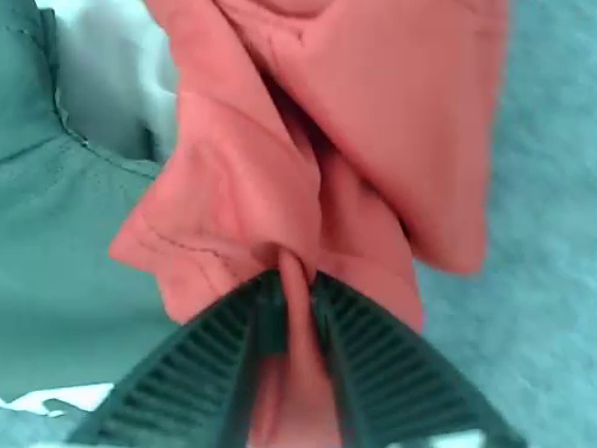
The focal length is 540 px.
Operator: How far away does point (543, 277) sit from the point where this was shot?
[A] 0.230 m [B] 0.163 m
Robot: [A]
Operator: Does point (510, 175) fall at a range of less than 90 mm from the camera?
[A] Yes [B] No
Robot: [B]
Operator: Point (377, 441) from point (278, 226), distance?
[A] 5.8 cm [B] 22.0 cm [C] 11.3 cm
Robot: [A]
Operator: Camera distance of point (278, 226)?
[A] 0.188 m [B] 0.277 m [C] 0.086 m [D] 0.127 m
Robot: [D]
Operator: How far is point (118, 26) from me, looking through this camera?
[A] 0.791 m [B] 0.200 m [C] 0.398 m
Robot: [B]
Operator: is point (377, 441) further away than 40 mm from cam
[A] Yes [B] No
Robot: [A]
